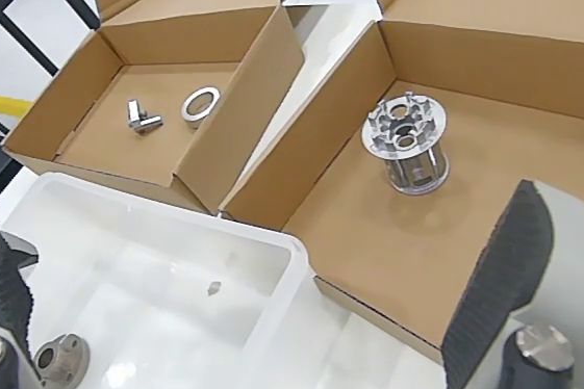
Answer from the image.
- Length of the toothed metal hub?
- 2.9 inches
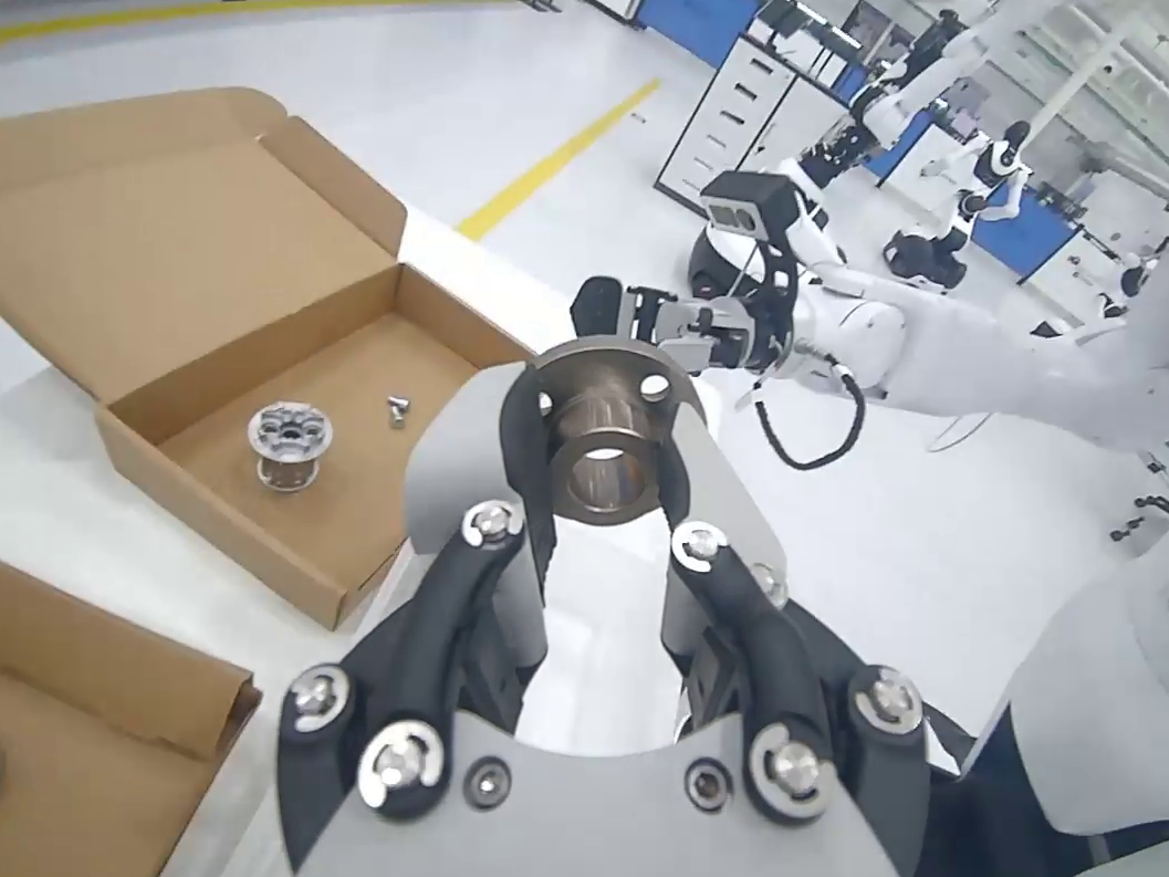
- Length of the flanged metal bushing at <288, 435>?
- 2.9 inches
